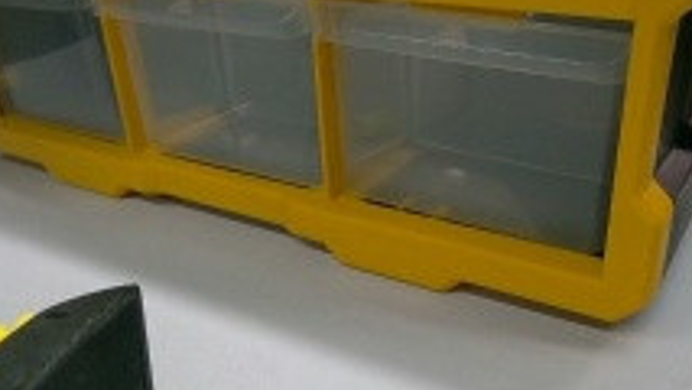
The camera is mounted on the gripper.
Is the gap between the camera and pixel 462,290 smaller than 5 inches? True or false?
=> false
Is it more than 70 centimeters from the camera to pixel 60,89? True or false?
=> false
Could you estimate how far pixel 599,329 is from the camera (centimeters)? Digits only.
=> 24.2
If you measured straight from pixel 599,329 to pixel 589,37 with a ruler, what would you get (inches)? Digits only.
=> 4.0
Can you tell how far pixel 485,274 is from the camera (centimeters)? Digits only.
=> 25.6
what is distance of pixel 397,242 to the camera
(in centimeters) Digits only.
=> 27.4
